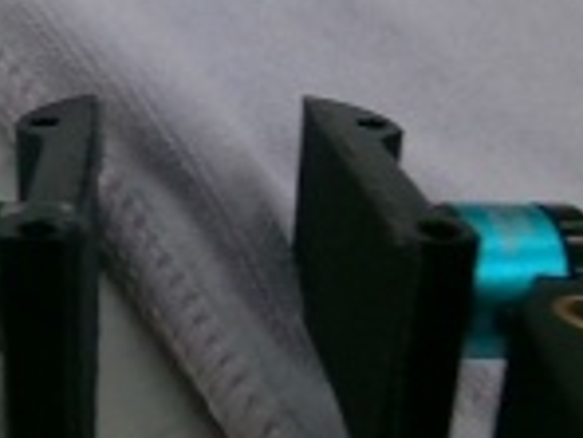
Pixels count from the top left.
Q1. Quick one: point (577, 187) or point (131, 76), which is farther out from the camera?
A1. point (577, 187)

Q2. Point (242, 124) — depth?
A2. 10.9 cm

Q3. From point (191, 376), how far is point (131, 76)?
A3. 3.6 cm

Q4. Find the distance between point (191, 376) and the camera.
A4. 9.4 cm

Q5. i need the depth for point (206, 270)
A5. 9.5 cm

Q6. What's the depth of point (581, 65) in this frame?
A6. 16.1 cm

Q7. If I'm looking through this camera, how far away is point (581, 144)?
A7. 15.2 cm

